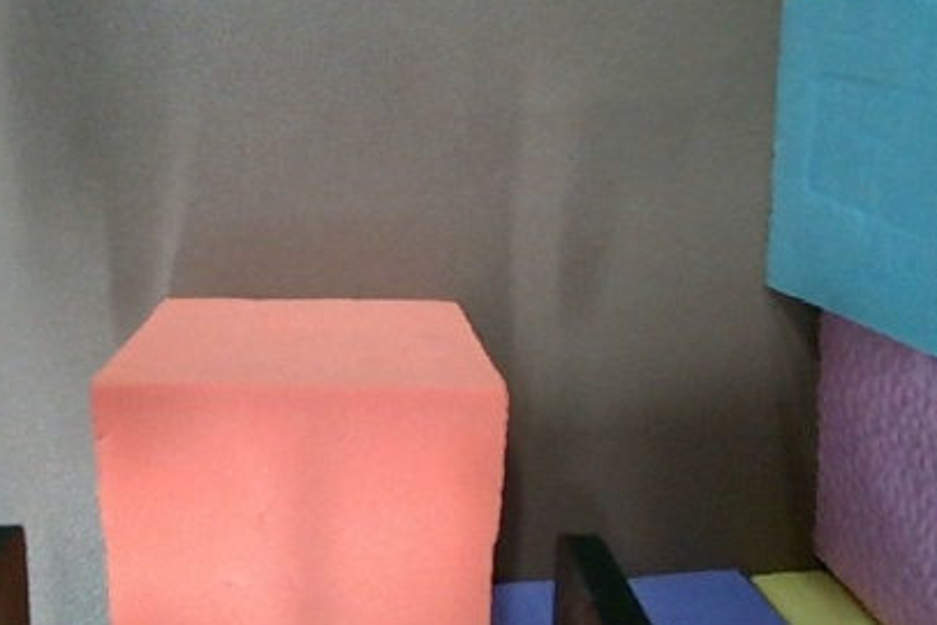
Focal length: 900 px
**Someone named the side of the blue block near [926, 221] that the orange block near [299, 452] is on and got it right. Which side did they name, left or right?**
Left

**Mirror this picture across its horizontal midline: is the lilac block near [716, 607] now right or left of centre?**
Right

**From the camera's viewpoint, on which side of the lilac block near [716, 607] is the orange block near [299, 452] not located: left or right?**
Right

